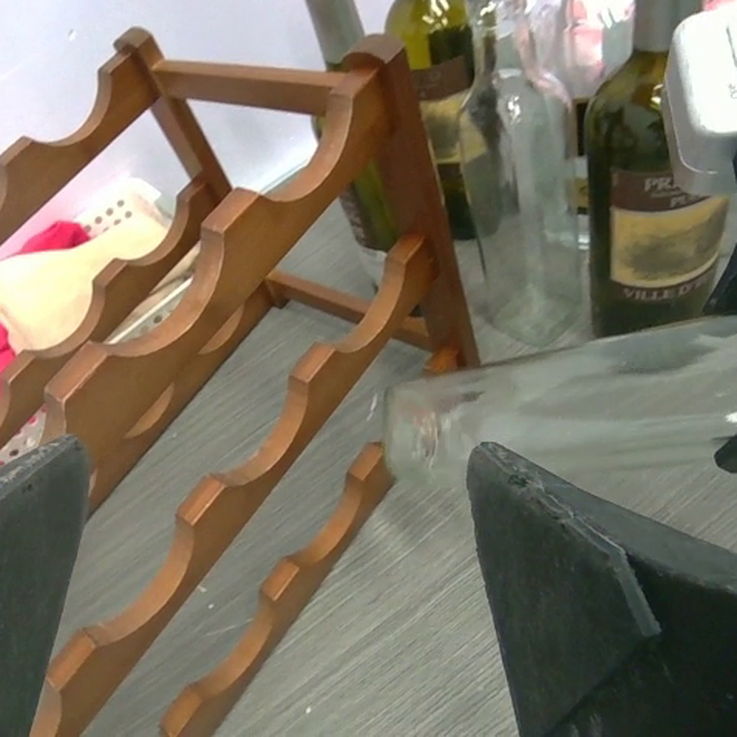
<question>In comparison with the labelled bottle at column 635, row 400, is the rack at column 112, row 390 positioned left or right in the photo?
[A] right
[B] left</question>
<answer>[B] left</answer>
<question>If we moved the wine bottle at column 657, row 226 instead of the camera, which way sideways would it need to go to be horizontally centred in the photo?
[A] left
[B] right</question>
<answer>[A] left</answer>
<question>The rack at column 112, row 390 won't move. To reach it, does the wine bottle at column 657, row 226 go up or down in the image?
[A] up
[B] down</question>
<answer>[B] down</answer>
